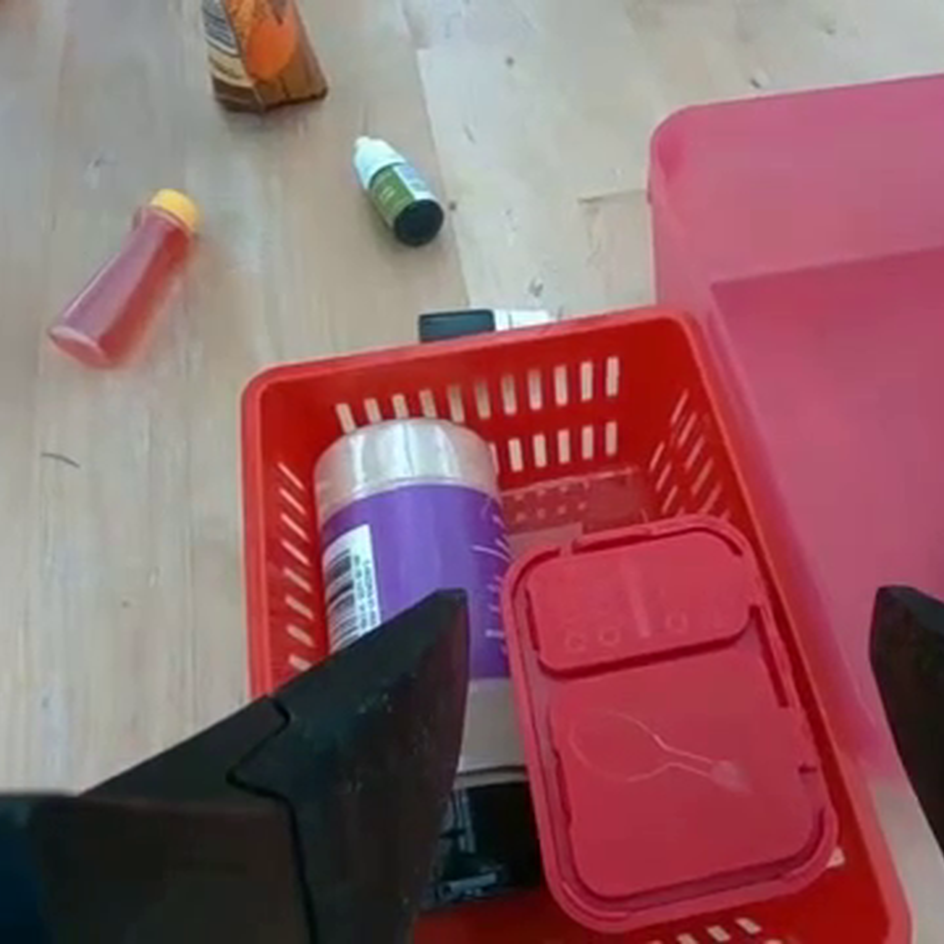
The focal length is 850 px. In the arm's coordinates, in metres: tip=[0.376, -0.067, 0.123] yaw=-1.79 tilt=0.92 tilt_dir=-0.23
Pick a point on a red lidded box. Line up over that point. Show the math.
Red lidded box: pixel (659, 696)
Spot straight below the gripper: (645, 709)
Error right in the image ≈ 0.002 m
Error up in the image ≈ 0.001 m
Image right, in the arm's axes = (cos(yaw), sin(yaw)) = (cos(-1.79), sin(-1.79)) = (-0.217, -0.976)
Image up, in the arm's axes = (-sin(yaw), cos(yaw)) = (0.976, -0.217)
Move = error right × image right + error up × image up = 0.002 × (-0.217, -0.976) + 0.001 × (0.976, -0.217) = (0.001, -0.002) m
Target = tip + move = (0.376, -0.067) + (0.001, -0.002) = (0.377, -0.069) m
Distance to move = √(0.001² + (-0.002)²) = 0.002 m
Lined up already (within 0.02 m)? 0.002 < 0.02, so yes
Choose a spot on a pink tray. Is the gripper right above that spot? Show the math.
Pink tray: pixel (895, 342)
Spot straight below the gripper: (645, 709)
Error right in the image ≈ 0.095 m
Error up in the image ≈ 0.148 m
Image right, in the arm's axes = (cos(yaw), sin(yaw)) = (cos(-1.79), sin(-1.79)) = (-0.217, -0.976)
Image up, in the arm's axes = (-sin(yaw), cos(yaw)) = (0.976, -0.217)
Move = error right × image right + error up × image up = 0.095 × (-0.217, -0.976) + 0.148 × (0.976, -0.217) = (0.124, -0.125) m
Target = tip + move = (0.376, -0.067) + (0.124, -0.125) = (0.500, -0.192) m
Distance to move = √(0.124² + (-0.125)²) = 0.176 m
Lined up (within 0.02 m)? 0.176 ≥ 0.02, so no
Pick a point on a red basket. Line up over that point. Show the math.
Red basket: pixel (646, 431)
Spot straight below the gripper: (645, 709)
Error right in the image ≈ 0.007 m
Error up in the image ≈ 0.096 m
Image right, in the arm's axes = (cos(yaw), sin(yaw)) = (cos(-1.79), sin(-1.79)) = (-0.217, -0.976)
Image up, in the arm's axes = (-sin(yaw), cos(yaw)) = (0.976, -0.217)
Move = error right × image right + error up × image up = 0.007 × (-0.217, -0.976) + 0.096 × (0.976, -0.217) = (0.092, -0.028) m
Target = tip + move = (0.376, -0.067) + (0.092, -0.028) = (0.468, -0.095) m
Distance to move = √(0.092² + (-0.028)²) = 0.096 m
Lined up already (within 0.02 m)? 0.096 ≥ 0.02, so no
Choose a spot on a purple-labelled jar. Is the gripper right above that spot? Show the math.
Purple-labelled jar: pixel (386, 567)
Spot straight below the gripper: (645, 709)
Error right in the image ≈ -0.054 m
Error up in the image ≈ 0.042 m
Image right, in the arm's axes = (cos(yaw), sin(yaw)) = (cos(-1.79), sin(-1.79)) = (-0.217, -0.976)
Image up, in the arm's axes = (-sin(yaw), cos(yaw)) = (0.976, -0.217)
Move = error right × image right + error up × image up = -0.054 × (-0.217, -0.976) + 0.042 × (0.976, -0.217) = (0.053, 0.044) m
Target = tip + move = (0.376, -0.067) + (0.053, 0.044) = (0.429, -0.023) m
Distance to move = √(0.053² + 0.044²) = 0.069 m
Lined up (within 0.02 m)? 0.069 ≥ 0.02, so no
